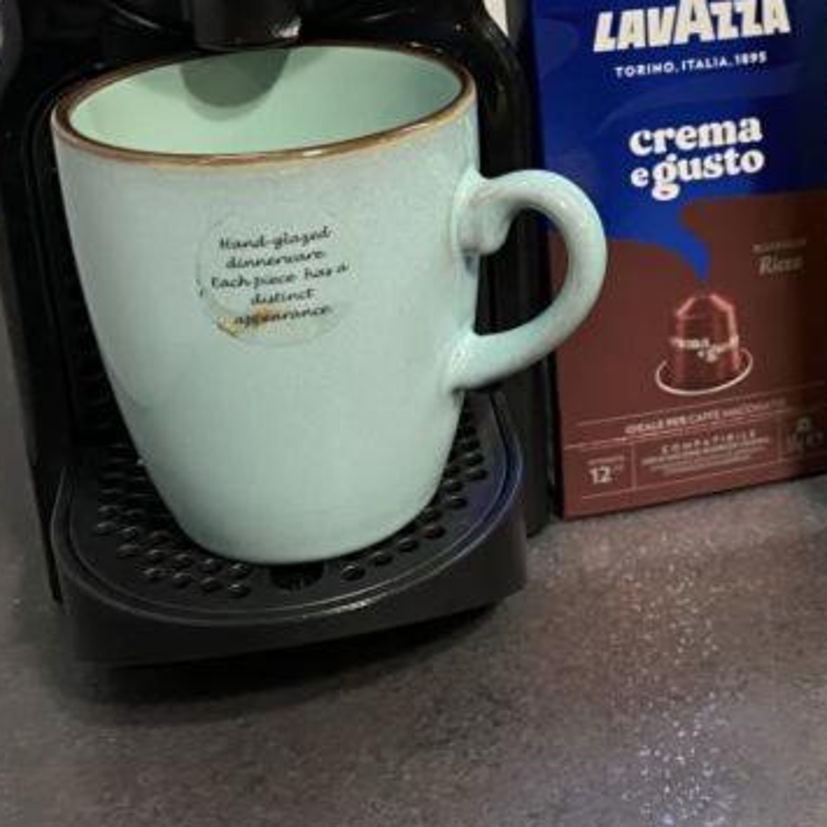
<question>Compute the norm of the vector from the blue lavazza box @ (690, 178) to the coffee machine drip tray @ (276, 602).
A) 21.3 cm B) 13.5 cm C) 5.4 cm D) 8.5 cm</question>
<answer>B</answer>
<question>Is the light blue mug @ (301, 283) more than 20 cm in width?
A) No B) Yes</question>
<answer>A</answer>
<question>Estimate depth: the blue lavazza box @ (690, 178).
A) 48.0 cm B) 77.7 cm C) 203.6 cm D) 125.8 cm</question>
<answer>A</answer>
